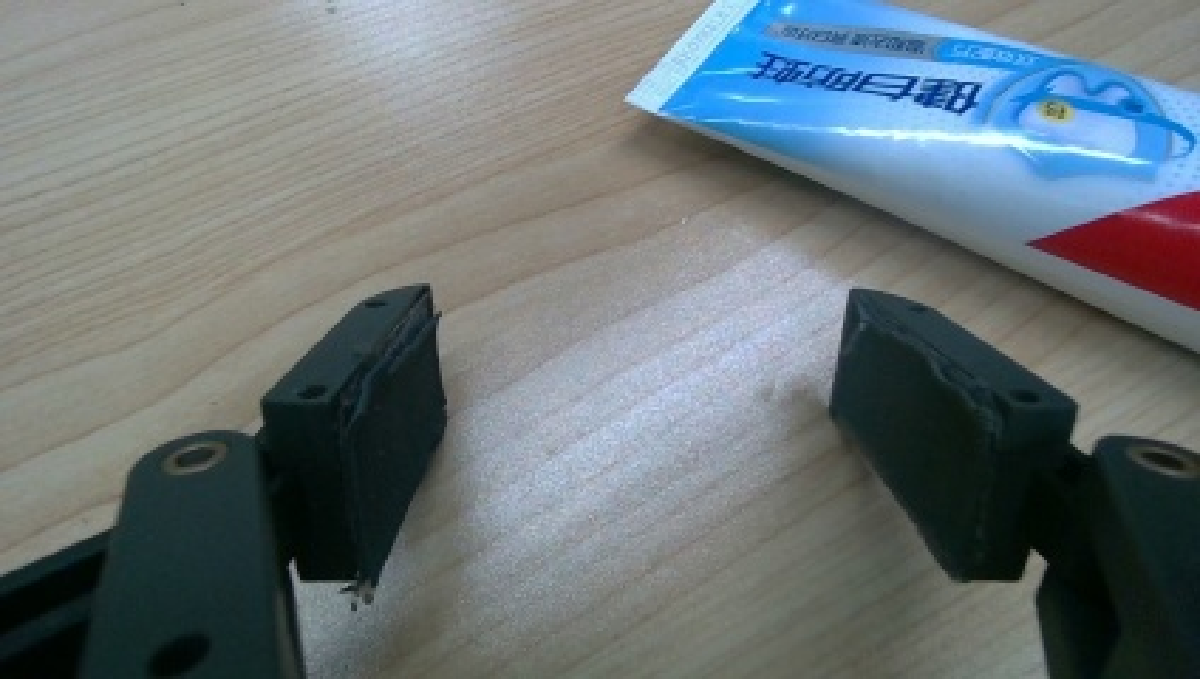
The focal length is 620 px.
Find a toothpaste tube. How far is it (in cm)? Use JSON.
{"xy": [1017, 148], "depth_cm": 10.3}
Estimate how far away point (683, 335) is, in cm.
11.4
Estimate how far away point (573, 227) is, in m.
0.12
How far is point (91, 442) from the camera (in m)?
0.10
